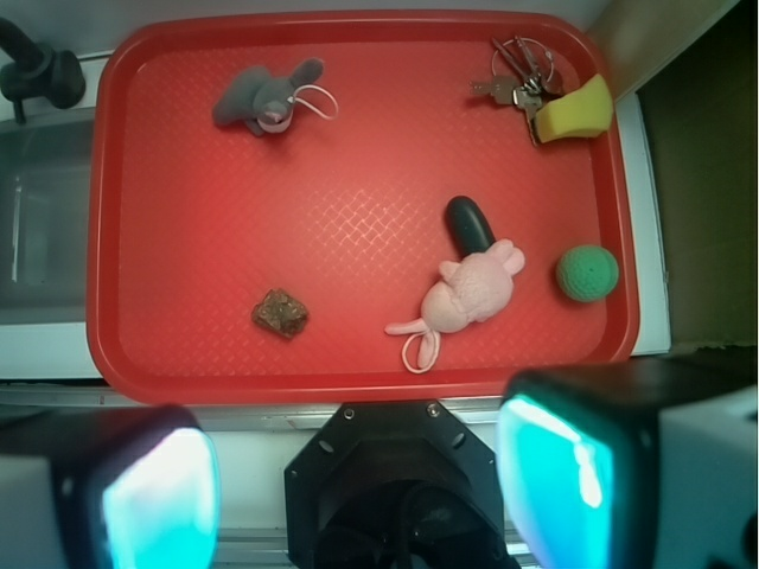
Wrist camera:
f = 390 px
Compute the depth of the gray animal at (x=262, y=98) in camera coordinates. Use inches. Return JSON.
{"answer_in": 11.2}

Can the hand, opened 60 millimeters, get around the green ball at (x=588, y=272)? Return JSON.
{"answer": true}

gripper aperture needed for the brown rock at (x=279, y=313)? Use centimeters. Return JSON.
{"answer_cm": 3.6}

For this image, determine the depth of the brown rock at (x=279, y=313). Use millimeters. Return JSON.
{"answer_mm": 284}

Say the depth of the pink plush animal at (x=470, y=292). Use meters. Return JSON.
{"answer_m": 0.271}

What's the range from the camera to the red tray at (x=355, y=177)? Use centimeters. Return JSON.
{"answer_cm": 30.1}

